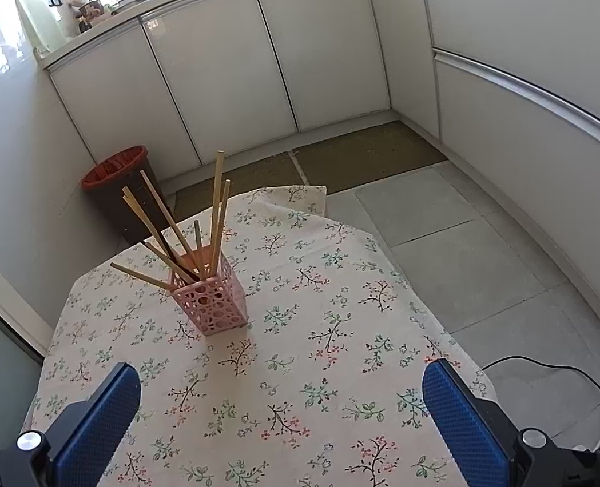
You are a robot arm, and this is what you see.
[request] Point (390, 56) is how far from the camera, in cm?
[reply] about 116.2 cm
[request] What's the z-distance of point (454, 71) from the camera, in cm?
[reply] about 81.2 cm
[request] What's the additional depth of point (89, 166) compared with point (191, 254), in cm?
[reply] about 70.6 cm
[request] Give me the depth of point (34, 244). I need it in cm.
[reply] about 74.3 cm
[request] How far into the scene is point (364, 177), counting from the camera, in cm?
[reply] about 116.6 cm
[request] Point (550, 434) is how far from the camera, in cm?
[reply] about 44.3 cm
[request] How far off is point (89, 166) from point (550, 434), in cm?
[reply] about 159.2 cm
